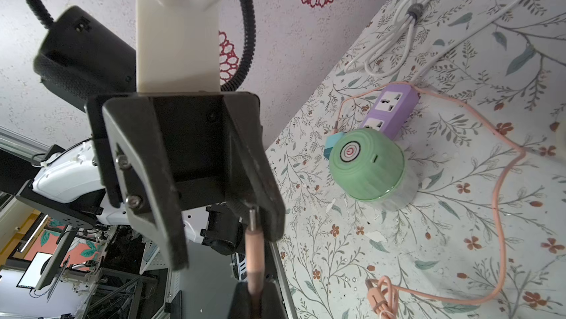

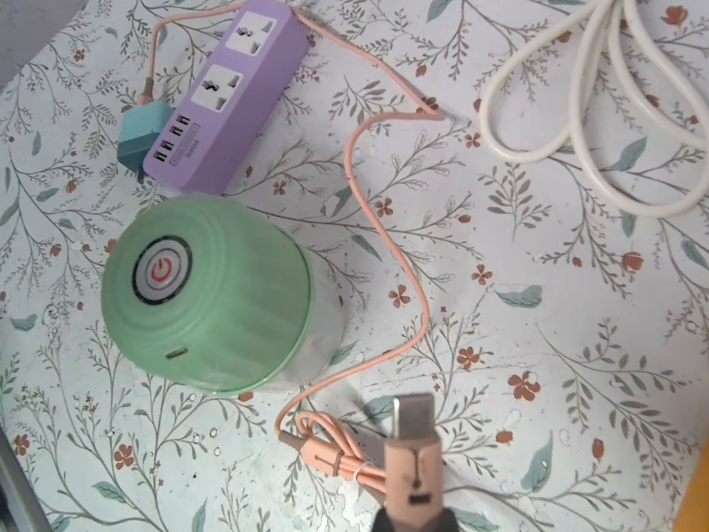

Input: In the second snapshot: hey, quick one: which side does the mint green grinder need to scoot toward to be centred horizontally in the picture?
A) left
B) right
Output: B) right
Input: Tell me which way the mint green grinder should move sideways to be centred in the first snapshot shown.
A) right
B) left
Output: B) left
